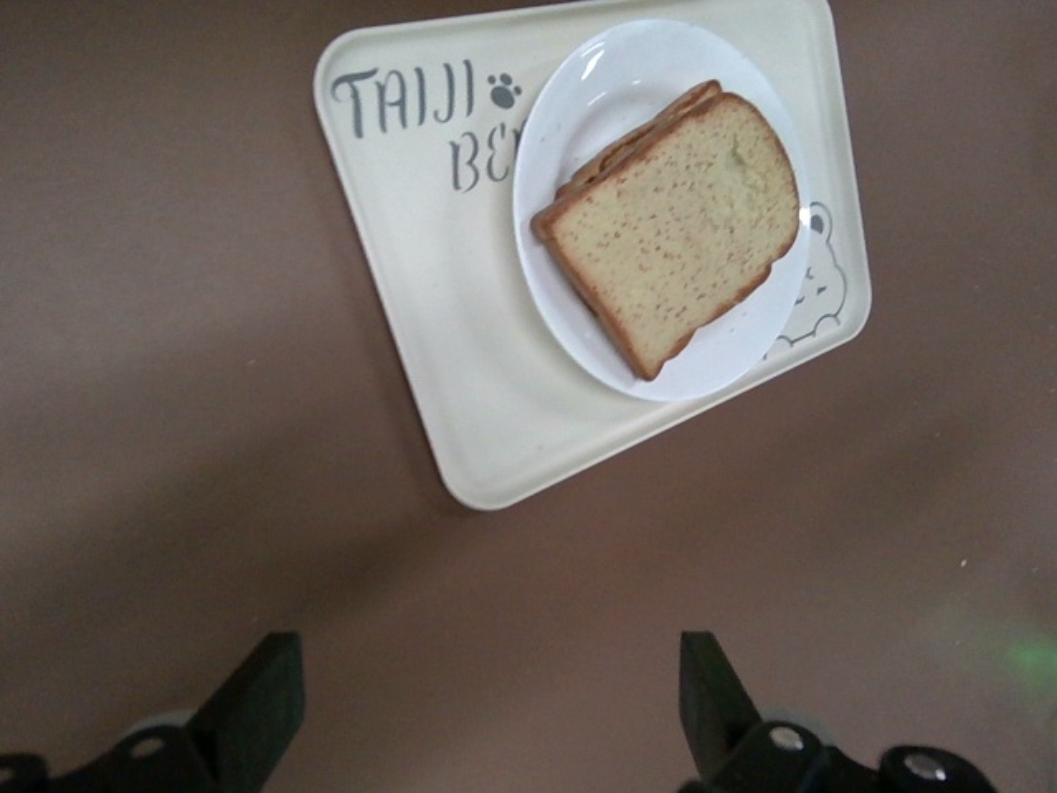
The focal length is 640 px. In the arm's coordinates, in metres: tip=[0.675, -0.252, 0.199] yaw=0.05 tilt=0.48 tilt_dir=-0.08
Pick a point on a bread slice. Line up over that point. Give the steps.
Bread slice: at (677, 227)
Going straight down, the gripper lands at: (339, 471)
Gap right in the image ≈ 0.178 m
Gap up in the image ≈ 0.128 m
Image right, in the arm's axes = (cos(yaw), sin(yaw)) = (cos(0.05), sin(0.05)) = (0.999, 0.050)
Image up, in the arm's axes = (-sin(yaw), cos(yaw)) = (-0.050, 0.999)
Move = gap right × image right + gap up × image up = 0.178 × (0.999, 0.050) + 0.128 × (-0.050, 0.999) = (0.171, 0.137) m
Target = tip + move = (0.675, -0.252) + (0.171, 0.137) = (0.846, -0.115) m
Length of the move = √(0.171² + 0.137²) = 0.219 m
Lined up already (within 0.02 m)? 0.219 ≥ 0.02, so no
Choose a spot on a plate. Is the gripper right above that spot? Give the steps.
Plate: at (625, 73)
Going straight down, the gripper lands at: (339, 471)
Gap right in the image ≈ 0.170 m
Gap up in the image ≈ 0.220 m
Image right, in the arm's axes = (cos(yaw), sin(yaw)) = (cos(0.05), sin(0.05)) = (0.999, 0.050)
Image up, in the arm's axes = (-sin(yaw), cos(yaw)) = (-0.050, 0.999)
Move = gap right × image right + gap up × image up = 0.170 × (0.999, 0.050) + 0.220 × (-0.050, 0.999) = (0.159, 0.228) m
Target = tip + move = (0.675, -0.252) + (0.159, 0.228) = (0.834, -0.024) m
Length of the move = √(0.159² + 0.228²) = 0.278 m
Lined up (within 0.02 m)? 0.278 ≥ 0.02, so no
